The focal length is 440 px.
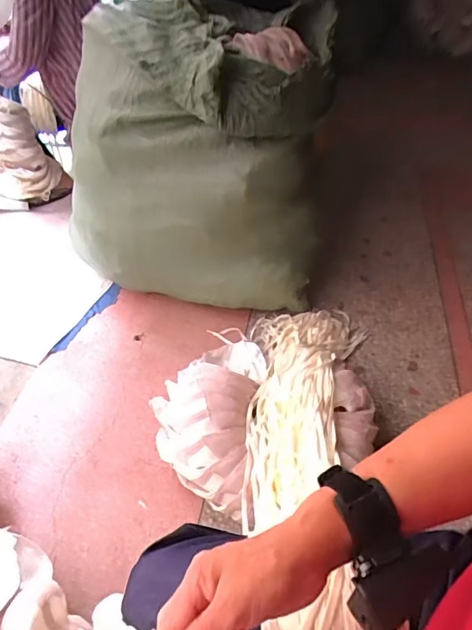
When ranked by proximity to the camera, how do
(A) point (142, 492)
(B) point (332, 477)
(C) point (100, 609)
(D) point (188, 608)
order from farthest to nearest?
(A) point (142, 492)
(C) point (100, 609)
(B) point (332, 477)
(D) point (188, 608)

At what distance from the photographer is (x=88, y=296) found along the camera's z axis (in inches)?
54.13

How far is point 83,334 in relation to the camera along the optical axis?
3.981ft

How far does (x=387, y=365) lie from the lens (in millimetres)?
1147

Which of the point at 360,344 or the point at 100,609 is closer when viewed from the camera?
the point at 100,609

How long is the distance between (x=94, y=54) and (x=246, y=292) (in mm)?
673

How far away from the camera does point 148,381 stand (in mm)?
1097

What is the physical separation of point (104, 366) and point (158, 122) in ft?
2.009

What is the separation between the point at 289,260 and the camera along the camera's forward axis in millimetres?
1198

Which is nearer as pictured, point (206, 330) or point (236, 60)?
point (236, 60)

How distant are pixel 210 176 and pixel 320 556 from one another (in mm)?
886

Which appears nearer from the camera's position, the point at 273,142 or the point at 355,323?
the point at 273,142

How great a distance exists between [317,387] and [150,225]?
57.4 cm

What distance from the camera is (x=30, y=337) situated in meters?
1.424

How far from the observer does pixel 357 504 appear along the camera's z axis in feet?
0.986

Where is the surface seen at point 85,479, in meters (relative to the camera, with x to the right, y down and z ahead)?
(-0.315, 0.342, 0.928)

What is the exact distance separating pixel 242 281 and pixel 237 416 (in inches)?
16.69

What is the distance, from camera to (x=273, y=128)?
101.3 centimetres

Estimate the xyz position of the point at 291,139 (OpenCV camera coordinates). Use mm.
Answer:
(137, -432, 1084)

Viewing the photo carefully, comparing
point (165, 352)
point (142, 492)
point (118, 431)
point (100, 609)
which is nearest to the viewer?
point (100, 609)

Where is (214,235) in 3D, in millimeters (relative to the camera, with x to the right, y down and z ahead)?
(-55, -198, 1102)

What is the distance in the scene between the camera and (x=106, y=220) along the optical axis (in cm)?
113.5

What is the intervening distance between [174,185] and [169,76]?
0.230 meters
